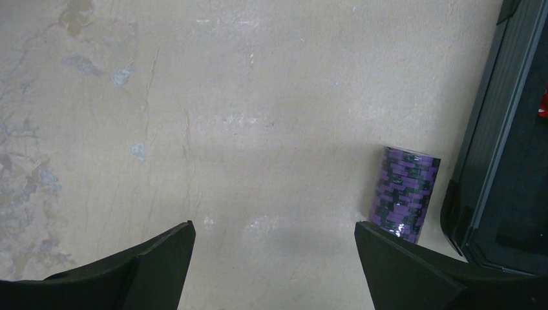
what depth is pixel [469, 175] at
It's 19.0cm away.
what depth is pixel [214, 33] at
It's 23.7cm away.
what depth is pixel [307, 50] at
It's 22.7cm away.
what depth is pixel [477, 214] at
It's 17.4cm away.
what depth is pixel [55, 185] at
It's 28.5cm away.
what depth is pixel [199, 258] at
It's 27.1cm away.
